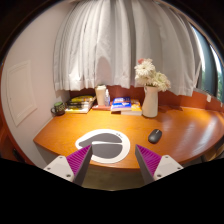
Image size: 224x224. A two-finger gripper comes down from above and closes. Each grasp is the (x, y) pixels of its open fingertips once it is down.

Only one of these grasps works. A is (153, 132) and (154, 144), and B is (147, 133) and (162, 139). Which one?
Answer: B

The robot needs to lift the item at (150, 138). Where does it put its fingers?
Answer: [[149, 133], [161, 140]]

